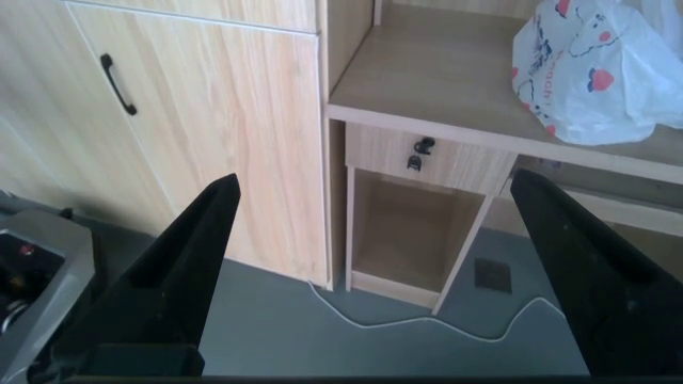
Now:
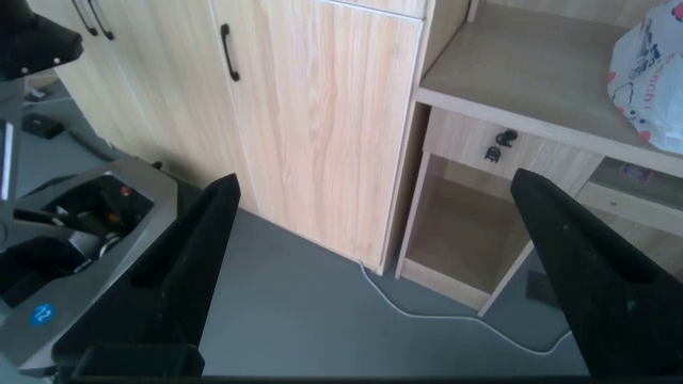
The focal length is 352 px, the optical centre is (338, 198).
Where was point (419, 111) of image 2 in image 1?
[334, 127]
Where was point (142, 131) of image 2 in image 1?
[42, 177]
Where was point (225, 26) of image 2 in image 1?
[106, 56]
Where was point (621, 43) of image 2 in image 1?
[518, 38]
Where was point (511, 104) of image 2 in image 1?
[423, 111]
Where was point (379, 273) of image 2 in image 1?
[329, 289]
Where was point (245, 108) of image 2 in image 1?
[151, 141]
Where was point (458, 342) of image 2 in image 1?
[416, 346]
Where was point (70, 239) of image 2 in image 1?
out of view
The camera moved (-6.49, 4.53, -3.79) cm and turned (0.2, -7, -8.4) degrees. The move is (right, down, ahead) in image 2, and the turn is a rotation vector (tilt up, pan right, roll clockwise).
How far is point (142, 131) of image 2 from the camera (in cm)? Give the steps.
Match in image 1: (42, 177)
Lens distortion: small
With the camera's turn undone = (42, 177) rotated by (-0.2, 7, 8.4) degrees = (114, 144)
Parallax in x = 114 - 142 = -28 px
Pixels from centre = 114 - 338 = -224 px
Depth = (focal length · move right - pixels from centre · move ahead) / parallax = (352 · (-6.49) - (-224) · (-3.79)) / (-28) = (-2284.48 - 848.96) / (-28) = -3133.44 / (-28) = 111.9 cm
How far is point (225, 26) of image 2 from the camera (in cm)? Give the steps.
Match in image 1: (106, 56)
Lens distortion: small
With the camera's turn undone = (106, 56) rotated by (-0.2, 7, 8.4) degrees = (184, 39)
Parallax in x = 184 - 225 = -41 px
Pixels from centre = 184 - 338 = -154 px
Depth = (focal length · move right - pixels from centre · move ahead) / parallax = (352 · (-6.49) - (-154) · (-3.79)) / (-41) = (-2284.48 - 583.66) / (-41) = -2868.14 / (-41) = 70.0 cm
